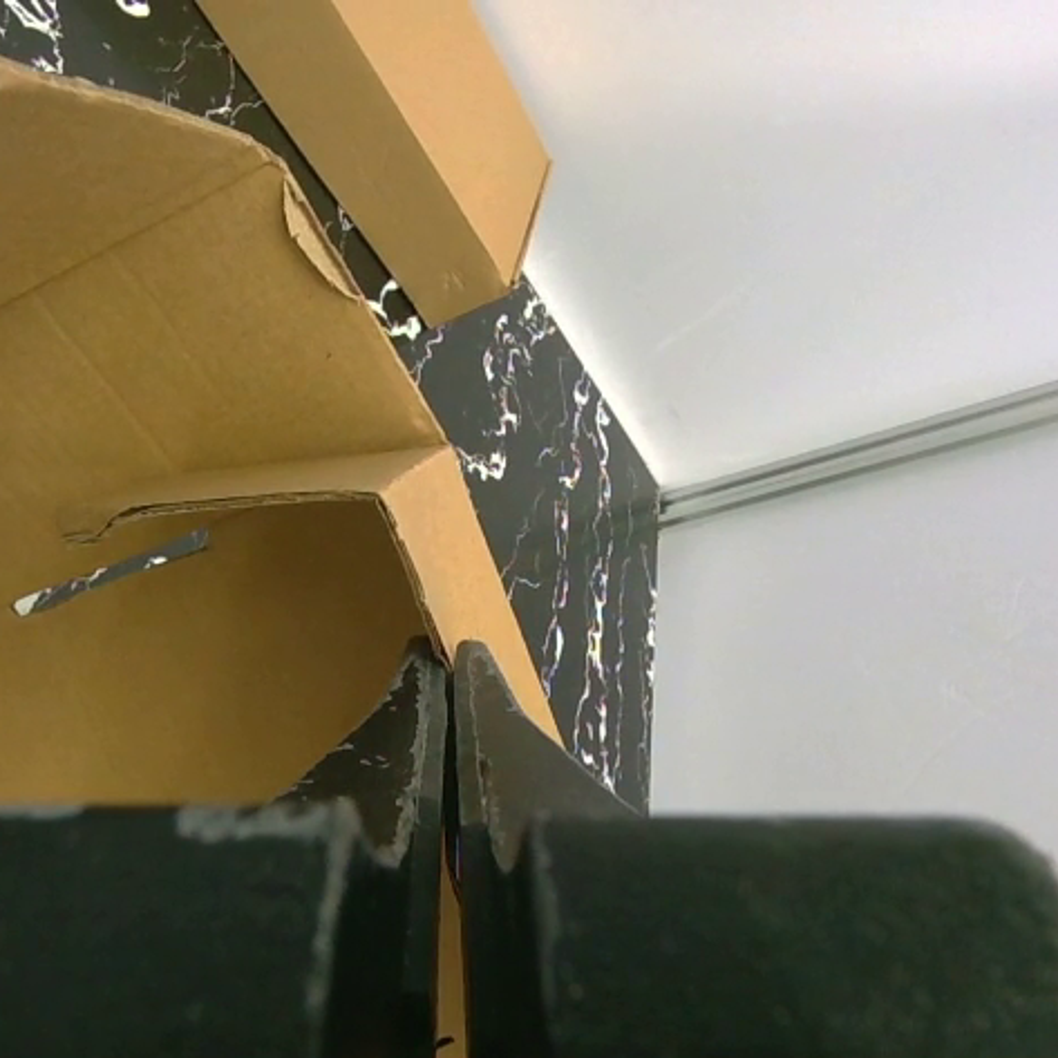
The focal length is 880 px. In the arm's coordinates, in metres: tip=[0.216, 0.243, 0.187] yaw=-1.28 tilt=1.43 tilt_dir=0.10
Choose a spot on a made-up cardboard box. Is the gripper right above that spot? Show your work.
Made-up cardboard box: pixel (63, 336)
Spot straight below the gripper: (48, 764)
Offset right in the image ≈ -0.053 m
Offset up in the image ≈ 0.062 m
Image right, in the arm's axes = (cos(yaw), sin(yaw)) = (cos(-1.28), sin(-1.28)) = (0.287, -0.958)
Image up, in the arm's axes = (-sin(yaw), cos(yaw)) = (0.958, 0.287)
Move = offset right × image right + offset up × image up = -0.053 × (0.287, -0.958) + 0.062 × (0.958, 0.287) = (0.044, 0.069) m
Goal = tip + move = (0.216, 0.243) + (0.044, 0.069) = (0.260, 0.312) m
Length of the move = √(0.044² + 0.069²) = 0.082 m
Lined up (within 0.02 m)? 0.082 ≥ 0.02, so no
